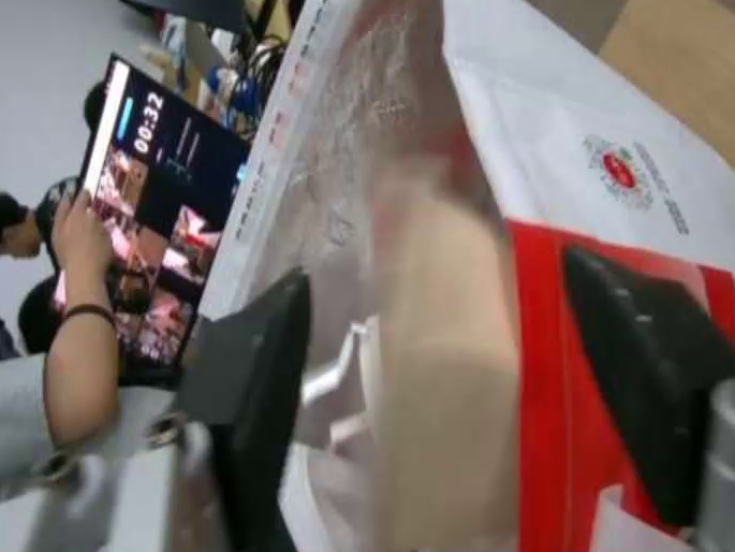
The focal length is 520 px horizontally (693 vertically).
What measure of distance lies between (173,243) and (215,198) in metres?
0.136

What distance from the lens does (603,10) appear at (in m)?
1.514

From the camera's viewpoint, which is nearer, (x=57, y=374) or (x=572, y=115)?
(x=572, y=115)

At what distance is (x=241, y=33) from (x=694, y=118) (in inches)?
61.28

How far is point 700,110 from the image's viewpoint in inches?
17.75

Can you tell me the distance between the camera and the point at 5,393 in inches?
25.49

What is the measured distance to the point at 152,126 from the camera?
120.6cm

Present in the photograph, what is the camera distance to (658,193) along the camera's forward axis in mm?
282

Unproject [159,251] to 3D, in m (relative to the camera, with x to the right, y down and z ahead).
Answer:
(-0.519, -0.047, 1.328)

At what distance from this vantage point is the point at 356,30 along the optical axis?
33.4cm

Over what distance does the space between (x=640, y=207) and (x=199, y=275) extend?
126.0 cm

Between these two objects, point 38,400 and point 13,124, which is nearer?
point 38,400

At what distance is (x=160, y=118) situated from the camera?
120.4cm

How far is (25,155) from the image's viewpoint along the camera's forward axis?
9.973 ft

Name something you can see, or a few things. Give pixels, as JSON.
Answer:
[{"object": "dish", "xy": [446, 376]}]

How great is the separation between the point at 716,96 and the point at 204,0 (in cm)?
162.6

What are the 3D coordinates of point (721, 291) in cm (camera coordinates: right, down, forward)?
(18.7, 0.6, 26.4)

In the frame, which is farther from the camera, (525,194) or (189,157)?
(189,157)
